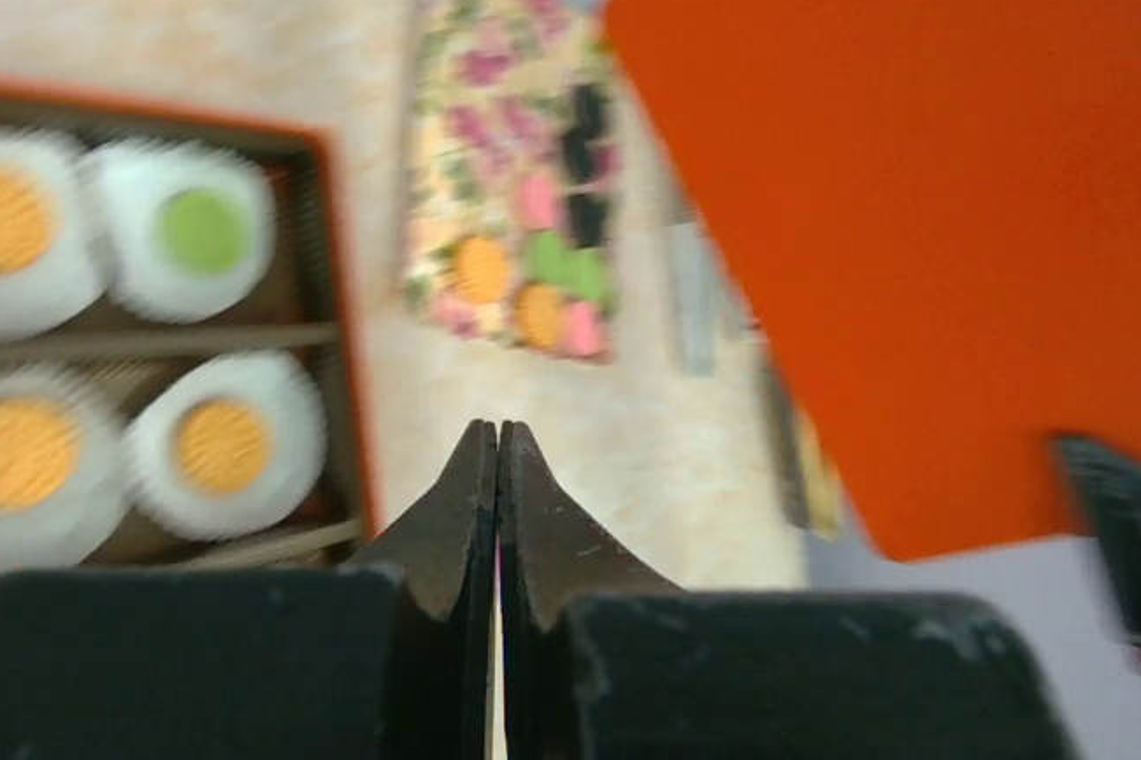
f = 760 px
Seen from the camera, does reaching the green cookie near (204, 225) from its left put the hand between the orange cookie near (13, 439) and the green cookie near (204, 225)?
A) yes
B) no
A

Suppose the image is cut down the middle and the two halves trade places. Would the green cookie near (204, 225) then sit in the left-hand half?
A) no
B) yes
A

In a smallest-to-largest lineup, would putting the orange cookie near (13, 439) before the floral cloth near (515, 155) be a mistake?
A) yes
B) no
B

